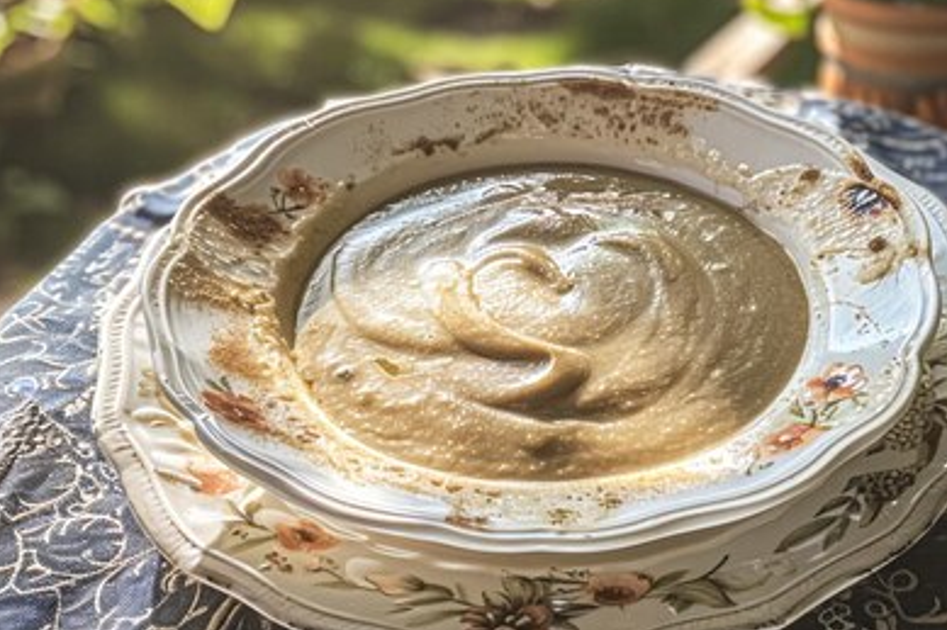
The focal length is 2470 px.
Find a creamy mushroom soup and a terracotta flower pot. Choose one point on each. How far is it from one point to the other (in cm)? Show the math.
Creamy mushroom soup: pixel (548, 322), depth ≈ 77.4 cm
Terracotta flower pot: pixel (921, 59), depth ≈ 114.0 cm
Difference in the image plane ≈ 18.8 cm
Depth difference = 114.0 - 77.4 = 36.6 cm
Total distance = √(difference in the image plane² + depth difference²) = √(18.8² + 36.6²) = 41.1 cm
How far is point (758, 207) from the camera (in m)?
0.848
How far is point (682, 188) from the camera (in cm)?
86.5
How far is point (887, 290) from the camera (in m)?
0.785
